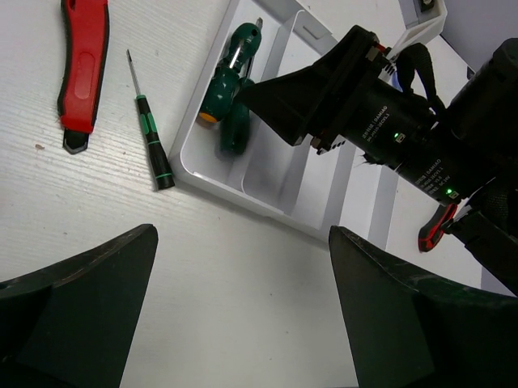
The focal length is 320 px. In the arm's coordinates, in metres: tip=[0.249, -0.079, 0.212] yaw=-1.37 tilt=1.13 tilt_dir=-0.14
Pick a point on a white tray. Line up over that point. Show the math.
White tray: at (310, 191)
Going straight down, the gripper lands at: (133, 236)
Gap right in the image ≈ 0.231 m
Gap up in the image ≈ 0.063 m
Image right, in the arm's axes = (cos(yaw), sin(yaw)) = (cos(-1.37), sin(-1.37)) = (0.199, -0.980)
Image up, in the arm's axes = (-sin(yaw), cos(yaw)) = (0.980, 0.199)
Move = gap right × image right + gap up × image up = 0.231 × (0.199, -0.980) + 0.063 × (0.980, 0.199) = (0.108, -0.214) m
Target = tip + move = (0.249, -0.079) + (0.108, -0.214) = (0.357, -0.293) m
Length of the move = √(0.108² + (-0.214)²) = 0.240 m
Lined up to begin with (within 0.02 m)? 0.240 ≥ 0.02, so no
